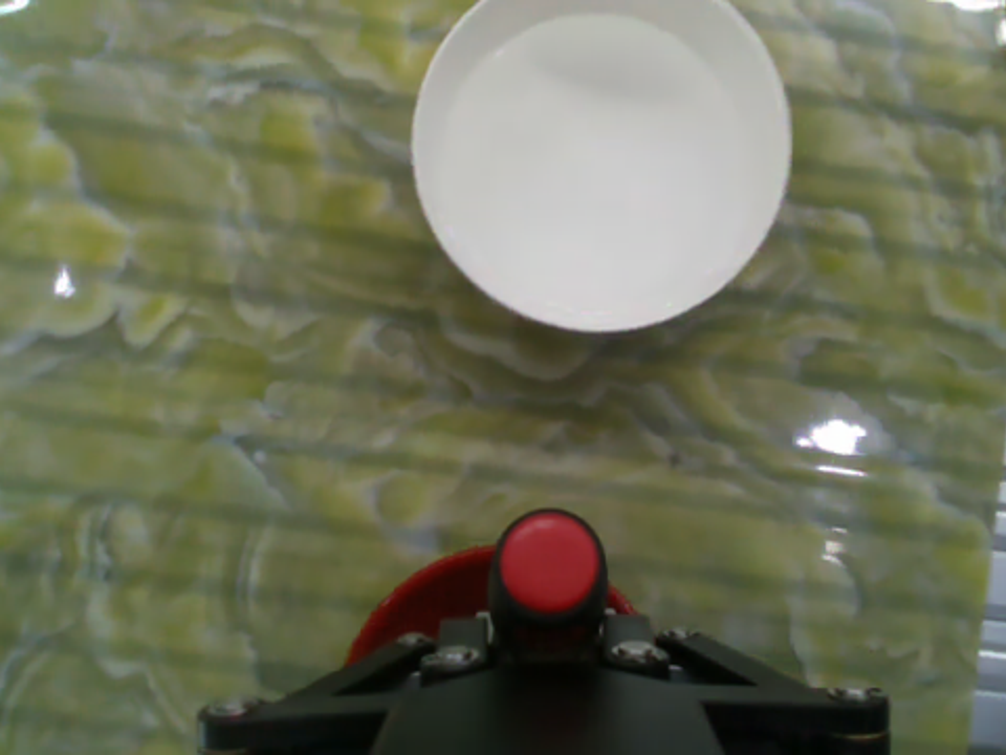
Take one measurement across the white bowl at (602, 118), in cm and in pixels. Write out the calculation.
True span: about 18.3 cm
Edge pixels: (413, 165), (789, 165)
Span in pixels = 789 - 413 = 376 px
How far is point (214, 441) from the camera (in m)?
0.52
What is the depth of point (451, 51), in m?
0.46
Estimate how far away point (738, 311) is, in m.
0.54
